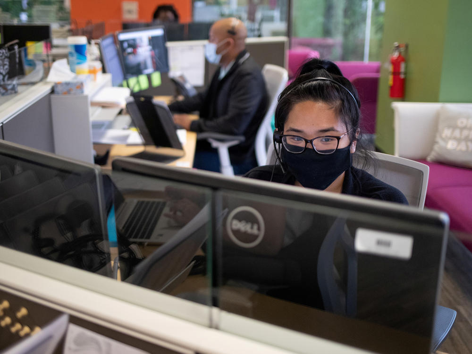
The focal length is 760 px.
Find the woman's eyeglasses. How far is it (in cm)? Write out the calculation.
Pixel: (315, 142)
Edges: (282, 143), (339, 143)
Size in pixels = 339 - 282 = 57 px
Real size ≈ 15.7 cm
Depth = focal length · real size / size in pixels = 760 · 15.7 / 57 = 209.3 cm
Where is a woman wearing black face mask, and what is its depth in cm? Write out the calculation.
Pixel: (322, 136)
Edges: (300, 68), (344, 193)
Size in pixels = √((344 - 300)² + (193 - 68)²) = 133 px
Real size ≈ 37.3 cm
Depth = focal length · real size / size in pixels = 760 · 37.3 / 133 = 213.1 cm
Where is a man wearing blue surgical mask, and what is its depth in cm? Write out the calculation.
Pixel: (227, 98)
Edges: (218, 170), (232, 17)
Size in pixels = √((232 - 218)² + (170 - 17)²) = 154 px
Real size ≈ 82.8 cm
Depth = focal length · real size / size in pixels = 760 · 82.8 / 154 = 408.6 cm
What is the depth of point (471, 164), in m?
3.840
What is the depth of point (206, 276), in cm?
151.8
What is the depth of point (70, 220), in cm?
173.2
